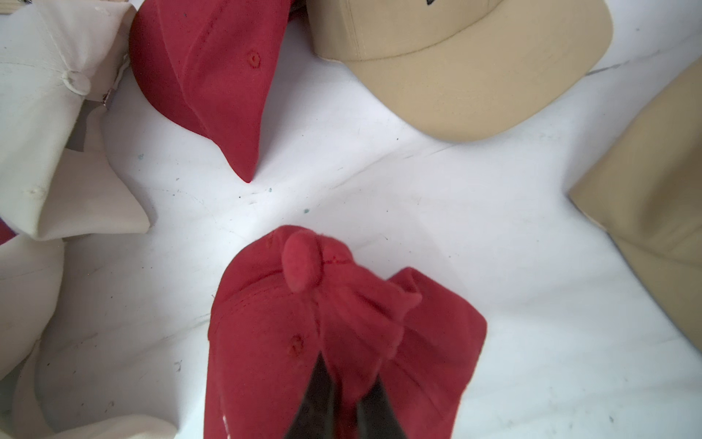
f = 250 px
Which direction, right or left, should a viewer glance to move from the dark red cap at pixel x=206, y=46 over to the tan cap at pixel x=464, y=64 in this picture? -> right
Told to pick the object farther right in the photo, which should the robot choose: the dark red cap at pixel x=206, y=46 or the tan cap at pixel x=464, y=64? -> the tan cap
